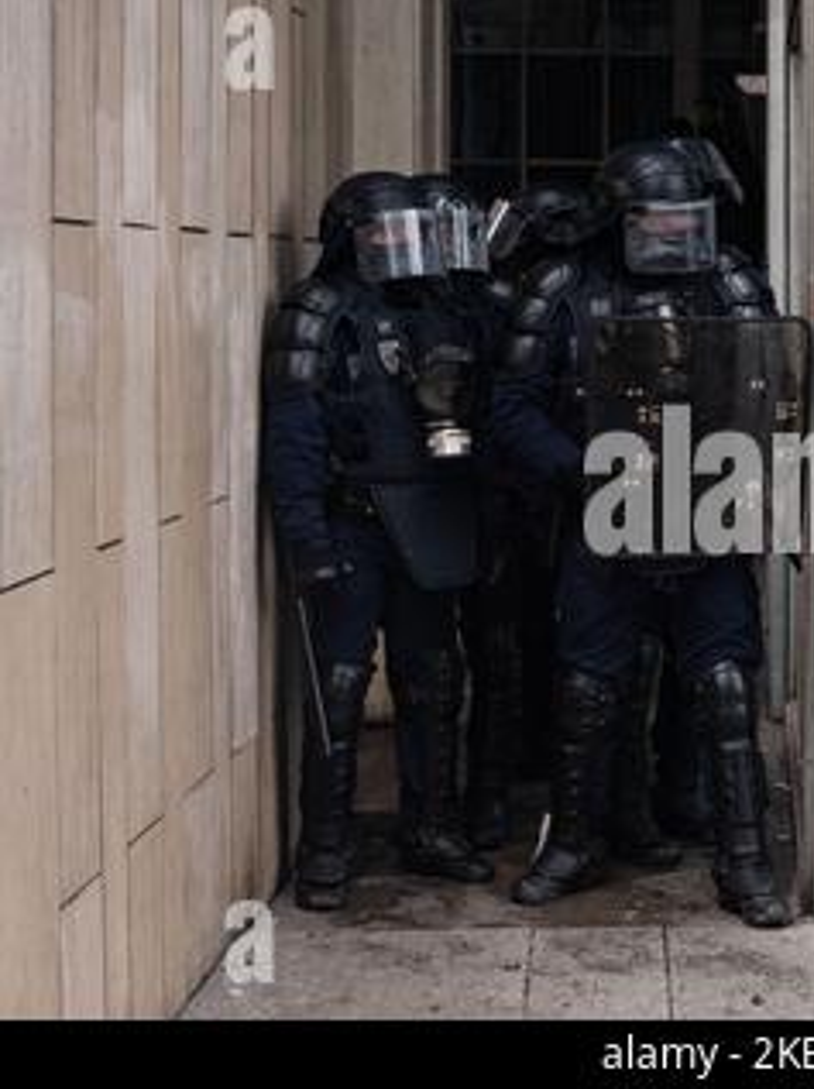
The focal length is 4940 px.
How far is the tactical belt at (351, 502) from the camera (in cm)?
1225.0
